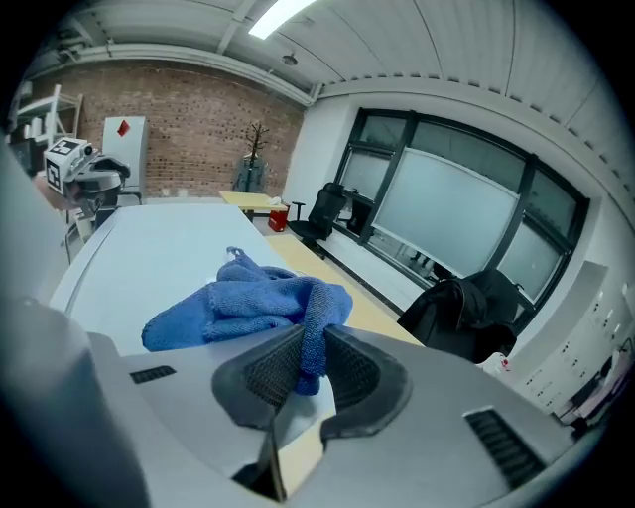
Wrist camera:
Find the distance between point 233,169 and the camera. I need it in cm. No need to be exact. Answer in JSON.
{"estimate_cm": 236}
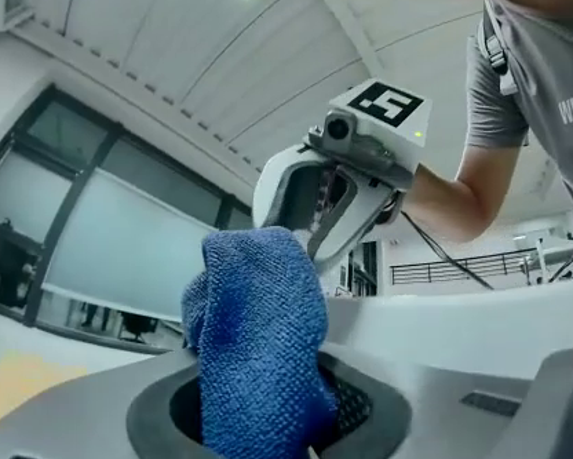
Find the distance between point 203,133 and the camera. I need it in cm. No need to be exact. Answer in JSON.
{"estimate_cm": 226}
